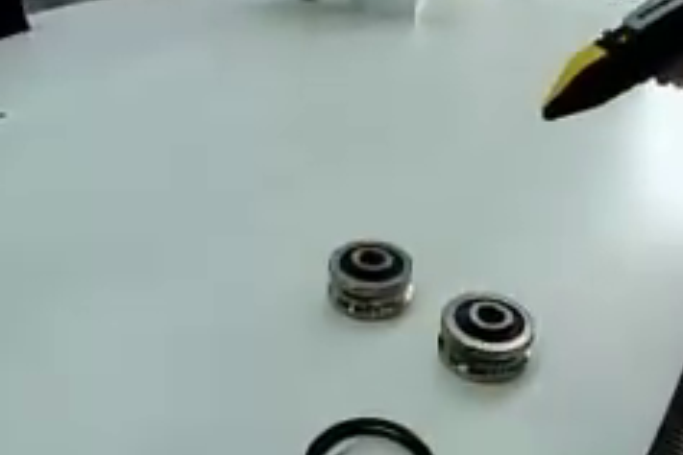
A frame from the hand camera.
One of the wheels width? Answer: 4.1 cm
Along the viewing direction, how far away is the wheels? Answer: 25.4 cm
